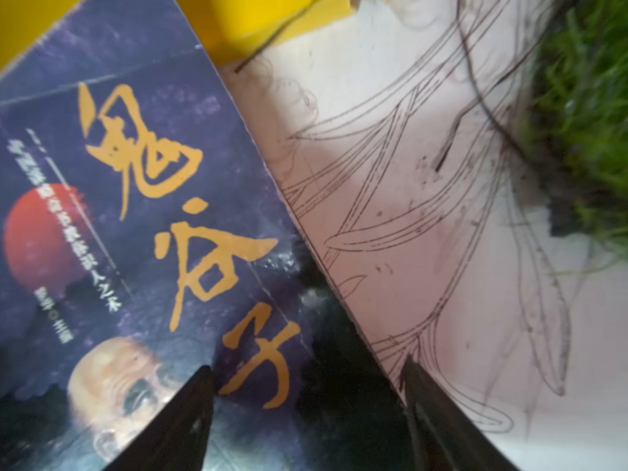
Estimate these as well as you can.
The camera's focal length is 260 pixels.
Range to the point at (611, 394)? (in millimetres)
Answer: Its depth is about 93 millimetres.
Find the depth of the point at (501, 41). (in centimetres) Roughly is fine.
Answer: Looks like 9 centimetres.
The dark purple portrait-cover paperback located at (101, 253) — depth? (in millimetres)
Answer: It's about 97 millimetres away.
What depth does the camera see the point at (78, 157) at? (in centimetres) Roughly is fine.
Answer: The camera is 9 centimetres from the point at (78, 157).
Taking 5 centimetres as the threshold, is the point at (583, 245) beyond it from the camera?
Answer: Yep.
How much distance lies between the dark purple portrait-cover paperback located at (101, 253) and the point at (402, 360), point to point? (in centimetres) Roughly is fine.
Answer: About 12 centimetres.
